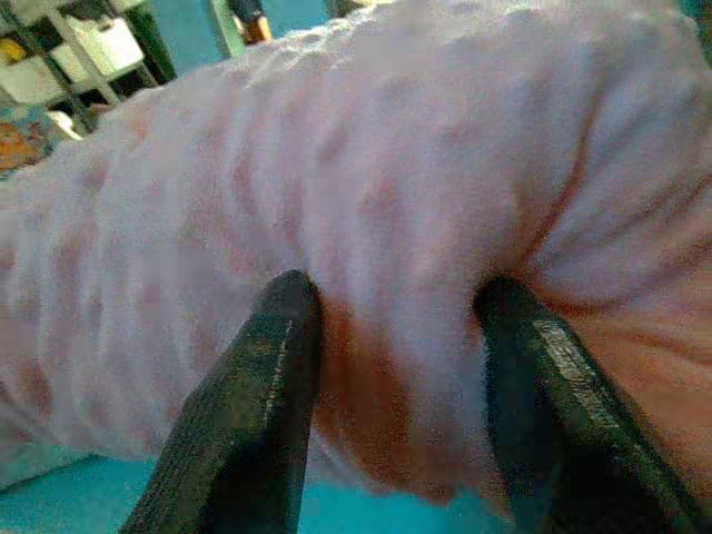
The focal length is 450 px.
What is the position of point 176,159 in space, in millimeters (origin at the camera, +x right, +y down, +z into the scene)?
(-44, -27, 109)

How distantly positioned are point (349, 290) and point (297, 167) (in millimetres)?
29

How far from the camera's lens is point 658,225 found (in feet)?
0.318

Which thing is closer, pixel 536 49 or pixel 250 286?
pixel 536 49

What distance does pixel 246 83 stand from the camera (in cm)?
11.2

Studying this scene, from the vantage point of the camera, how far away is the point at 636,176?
0.088 m

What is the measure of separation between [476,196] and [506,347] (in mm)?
27

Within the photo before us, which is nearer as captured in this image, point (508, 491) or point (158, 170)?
point (508, 491)

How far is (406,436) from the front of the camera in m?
0.094

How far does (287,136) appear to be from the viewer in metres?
0.099

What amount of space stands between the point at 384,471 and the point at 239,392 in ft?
0.157

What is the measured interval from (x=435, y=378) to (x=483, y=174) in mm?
40

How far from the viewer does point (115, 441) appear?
131 mm

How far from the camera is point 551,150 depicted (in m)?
0.086

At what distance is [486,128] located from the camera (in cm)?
8.4

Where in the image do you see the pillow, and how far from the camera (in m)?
(391,168), 0.085 m

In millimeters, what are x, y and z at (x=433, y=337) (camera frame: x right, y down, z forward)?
(15, 13, 85)
